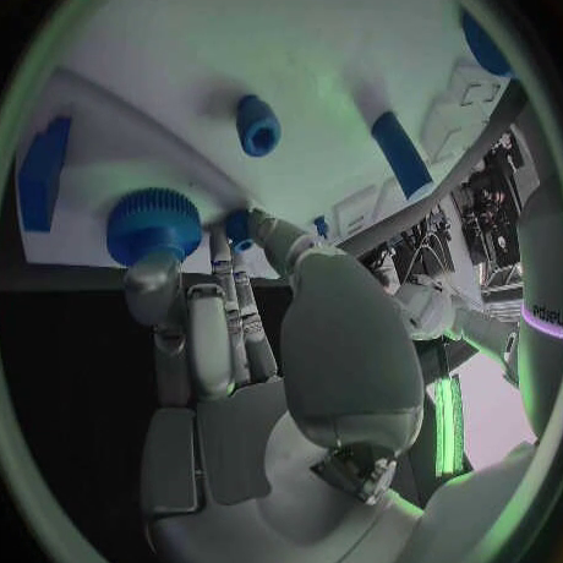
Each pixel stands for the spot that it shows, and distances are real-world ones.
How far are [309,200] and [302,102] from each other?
0.279 ft

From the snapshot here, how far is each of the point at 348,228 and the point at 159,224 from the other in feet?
0.761

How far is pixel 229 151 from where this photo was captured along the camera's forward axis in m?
0.062

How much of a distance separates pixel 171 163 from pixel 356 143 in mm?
100

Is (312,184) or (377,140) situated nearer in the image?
(377,140)

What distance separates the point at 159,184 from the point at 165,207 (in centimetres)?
1.0

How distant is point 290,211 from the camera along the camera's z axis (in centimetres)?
14.1

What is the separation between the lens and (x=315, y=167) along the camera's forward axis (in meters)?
0.094

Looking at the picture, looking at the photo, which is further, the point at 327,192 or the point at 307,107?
the point at 327,192

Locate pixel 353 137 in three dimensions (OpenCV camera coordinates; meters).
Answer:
(0.040, -0.065, 0.075)

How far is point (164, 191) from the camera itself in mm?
68

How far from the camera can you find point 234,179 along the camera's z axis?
0.083m

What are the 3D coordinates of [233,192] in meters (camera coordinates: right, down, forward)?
(-0.030, -0.044, 0.094)

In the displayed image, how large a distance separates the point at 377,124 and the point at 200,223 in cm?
11.3

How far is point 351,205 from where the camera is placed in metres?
0.164

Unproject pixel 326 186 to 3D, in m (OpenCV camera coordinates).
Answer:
(0.036, -0.061, 0.123)

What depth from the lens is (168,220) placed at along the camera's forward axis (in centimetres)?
7.3

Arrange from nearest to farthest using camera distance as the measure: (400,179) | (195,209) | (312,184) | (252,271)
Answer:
(400,179) → (195,209) → (312,184) → (252,271)

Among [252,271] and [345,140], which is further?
[252,271]

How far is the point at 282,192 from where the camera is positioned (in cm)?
11.0

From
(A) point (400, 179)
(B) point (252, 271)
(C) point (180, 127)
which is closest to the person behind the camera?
(C) point (180, 127)

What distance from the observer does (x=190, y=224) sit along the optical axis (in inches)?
3.35

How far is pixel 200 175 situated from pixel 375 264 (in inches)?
71.40
